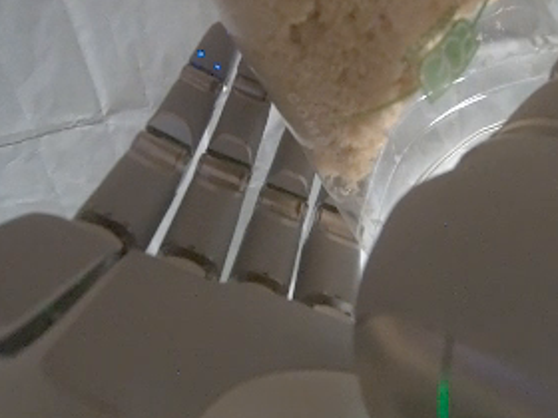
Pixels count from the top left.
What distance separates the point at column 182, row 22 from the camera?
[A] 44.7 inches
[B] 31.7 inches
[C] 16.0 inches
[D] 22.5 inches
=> D
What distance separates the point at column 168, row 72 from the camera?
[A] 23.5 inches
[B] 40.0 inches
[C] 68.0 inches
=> A
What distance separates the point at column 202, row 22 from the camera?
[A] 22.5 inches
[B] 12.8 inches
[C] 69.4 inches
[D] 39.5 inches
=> A
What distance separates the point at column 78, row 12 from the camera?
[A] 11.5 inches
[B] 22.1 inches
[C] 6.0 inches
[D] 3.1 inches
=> B
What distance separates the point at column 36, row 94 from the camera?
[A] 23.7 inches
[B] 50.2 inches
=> A
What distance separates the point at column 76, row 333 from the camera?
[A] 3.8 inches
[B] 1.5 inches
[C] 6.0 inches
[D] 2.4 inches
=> D
